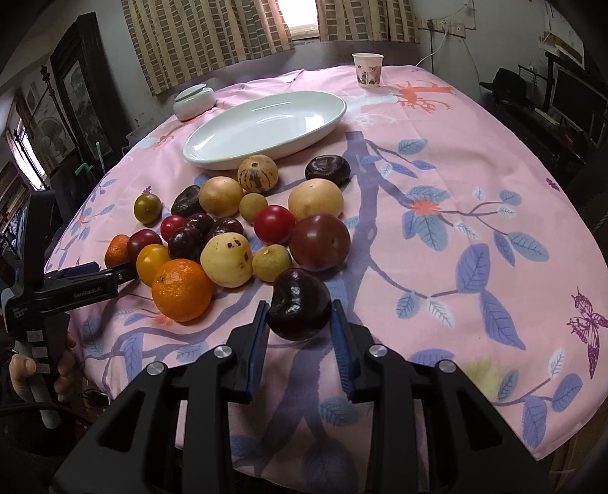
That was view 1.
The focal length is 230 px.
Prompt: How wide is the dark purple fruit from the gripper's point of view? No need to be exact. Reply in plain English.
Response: Probably around 1 in.

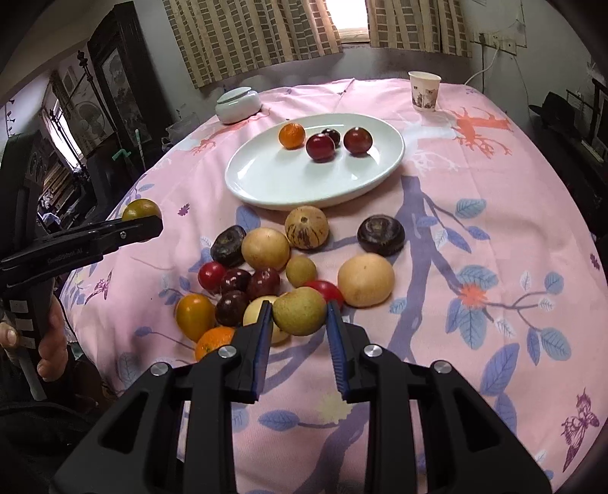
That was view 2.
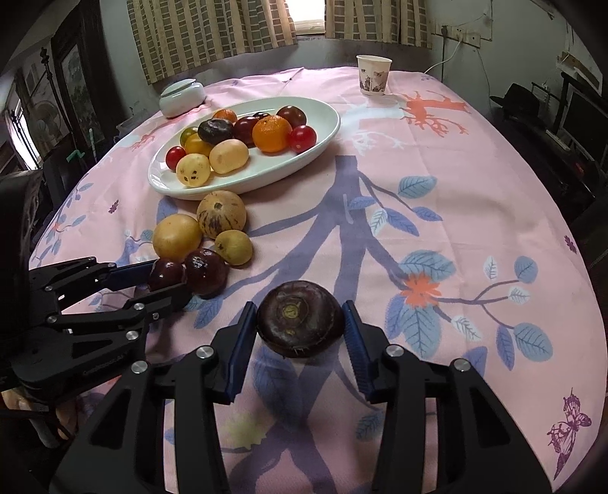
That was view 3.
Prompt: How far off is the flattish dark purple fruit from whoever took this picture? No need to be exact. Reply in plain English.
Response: It's 4 in away.

